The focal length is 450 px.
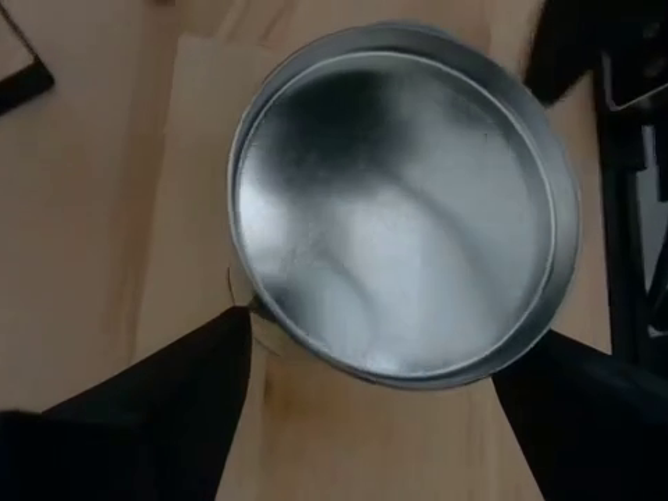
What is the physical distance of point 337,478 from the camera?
0.160 m

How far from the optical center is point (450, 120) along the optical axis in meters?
0.085

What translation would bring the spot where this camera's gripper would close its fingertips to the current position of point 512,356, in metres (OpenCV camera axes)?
(0.020, -0.002, -0.034)

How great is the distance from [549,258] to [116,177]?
0.147 m

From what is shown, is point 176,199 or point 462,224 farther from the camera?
point 176,199

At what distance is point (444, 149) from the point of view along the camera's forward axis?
84mm

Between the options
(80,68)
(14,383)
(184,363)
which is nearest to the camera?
(184,363)

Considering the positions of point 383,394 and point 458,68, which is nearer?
point 458,68

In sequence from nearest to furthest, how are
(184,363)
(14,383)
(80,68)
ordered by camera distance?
(184,363) → (14,383) → (80,68)

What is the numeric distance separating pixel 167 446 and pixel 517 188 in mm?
73

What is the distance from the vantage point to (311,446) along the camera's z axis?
160mm

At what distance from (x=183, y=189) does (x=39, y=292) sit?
0.195ft

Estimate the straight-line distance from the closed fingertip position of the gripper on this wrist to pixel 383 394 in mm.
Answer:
70

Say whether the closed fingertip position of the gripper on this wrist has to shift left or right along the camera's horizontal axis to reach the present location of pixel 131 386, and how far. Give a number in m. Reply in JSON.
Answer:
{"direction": "left", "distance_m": 0.040}

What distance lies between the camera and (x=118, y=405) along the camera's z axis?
0.060 metres

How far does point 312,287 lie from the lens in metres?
0.070

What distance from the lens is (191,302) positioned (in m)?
0.161

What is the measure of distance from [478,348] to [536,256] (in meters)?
0.020

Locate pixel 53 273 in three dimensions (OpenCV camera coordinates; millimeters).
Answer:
(-96, 8, 153)

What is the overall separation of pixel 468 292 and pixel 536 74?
5.9 centimetres

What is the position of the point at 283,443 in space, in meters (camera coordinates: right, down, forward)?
(-0.018, 0.068, 0.158)

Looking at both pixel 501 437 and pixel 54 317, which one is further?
pixel 501 437

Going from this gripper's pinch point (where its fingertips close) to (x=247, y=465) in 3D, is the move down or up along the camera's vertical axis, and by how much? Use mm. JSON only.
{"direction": "down", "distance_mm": 54}

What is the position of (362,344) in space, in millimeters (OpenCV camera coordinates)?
(4, 15, 70)

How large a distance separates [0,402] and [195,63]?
139 mm

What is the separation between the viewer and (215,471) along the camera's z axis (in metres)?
0.083

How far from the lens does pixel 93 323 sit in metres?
0.153
